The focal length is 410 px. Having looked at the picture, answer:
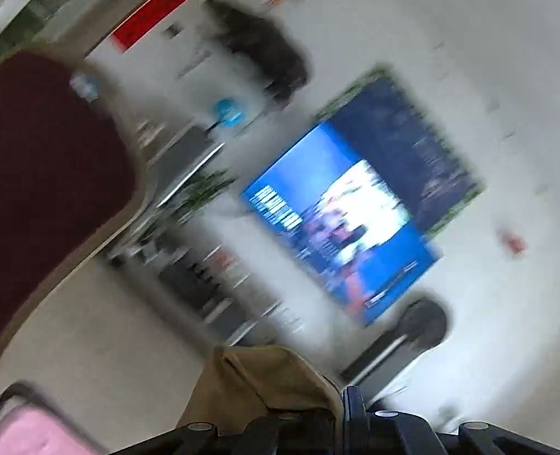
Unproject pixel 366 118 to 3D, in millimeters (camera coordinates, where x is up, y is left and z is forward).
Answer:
(736, -546, 2602)

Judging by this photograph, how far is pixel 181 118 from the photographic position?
101.70 inches

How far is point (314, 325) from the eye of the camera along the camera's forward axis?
2620 mm

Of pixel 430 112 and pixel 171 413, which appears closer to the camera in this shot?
pixel 171 413

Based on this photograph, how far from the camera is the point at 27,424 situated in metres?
0.560

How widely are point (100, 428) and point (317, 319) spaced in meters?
1.645

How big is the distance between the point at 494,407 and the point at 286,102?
2781mm

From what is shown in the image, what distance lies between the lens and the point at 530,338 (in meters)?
2.724

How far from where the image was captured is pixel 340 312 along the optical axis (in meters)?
2.635

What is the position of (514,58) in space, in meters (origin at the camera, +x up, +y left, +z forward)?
(1.152, -1.419, 2.142)

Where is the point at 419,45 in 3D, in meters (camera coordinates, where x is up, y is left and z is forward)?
(1.351, -0.932, 2.624)

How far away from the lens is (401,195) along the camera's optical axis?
262.0 cm

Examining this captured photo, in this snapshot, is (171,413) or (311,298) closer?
(171,413)

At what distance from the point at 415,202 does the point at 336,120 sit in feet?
2.475

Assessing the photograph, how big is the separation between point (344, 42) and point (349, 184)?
1.014 m

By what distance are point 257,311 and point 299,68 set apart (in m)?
1.516

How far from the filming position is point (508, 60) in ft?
7.249

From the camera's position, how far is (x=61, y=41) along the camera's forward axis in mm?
2904

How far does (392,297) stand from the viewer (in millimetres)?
2631

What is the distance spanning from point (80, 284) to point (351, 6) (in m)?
2.471
